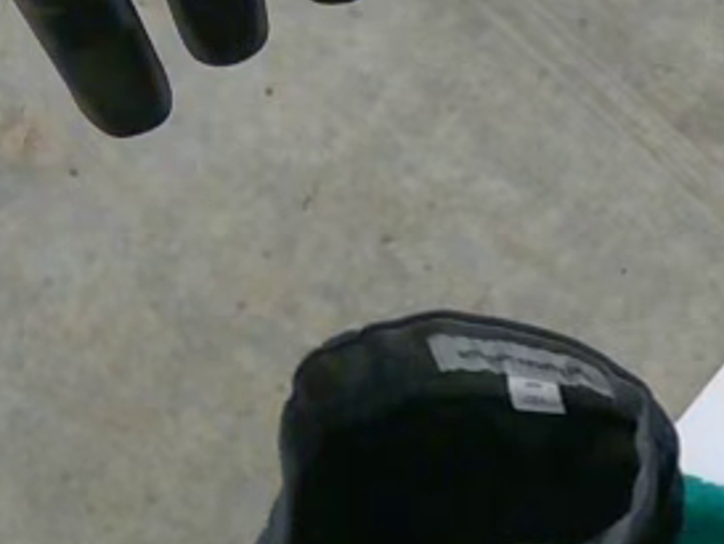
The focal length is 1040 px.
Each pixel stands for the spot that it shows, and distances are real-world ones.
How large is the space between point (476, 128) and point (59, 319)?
0.889 feet

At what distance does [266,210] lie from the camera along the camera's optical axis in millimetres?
644

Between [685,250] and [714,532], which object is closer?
[714,532]

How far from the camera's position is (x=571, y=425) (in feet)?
1.204

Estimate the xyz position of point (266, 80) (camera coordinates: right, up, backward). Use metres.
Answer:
(-0.053, 0.111, -0.644)

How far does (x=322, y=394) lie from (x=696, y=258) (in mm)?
349

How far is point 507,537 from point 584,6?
1.252ft

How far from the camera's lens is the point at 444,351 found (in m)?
0.375

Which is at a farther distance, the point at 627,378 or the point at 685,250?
the point at 685,250

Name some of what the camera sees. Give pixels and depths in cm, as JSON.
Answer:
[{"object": "white collar label", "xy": [515, 364], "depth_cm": 36.6}]

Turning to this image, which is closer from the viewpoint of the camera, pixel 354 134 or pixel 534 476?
pixel 534 476

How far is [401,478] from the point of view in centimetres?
37.4

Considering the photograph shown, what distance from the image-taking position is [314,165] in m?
0.643

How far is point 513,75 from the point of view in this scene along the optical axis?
638mm

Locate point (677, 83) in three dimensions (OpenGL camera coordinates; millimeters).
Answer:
(195, 117, -634)

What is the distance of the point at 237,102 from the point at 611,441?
1.194ft

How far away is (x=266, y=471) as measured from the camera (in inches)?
25.31

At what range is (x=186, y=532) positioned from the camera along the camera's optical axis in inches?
25.38
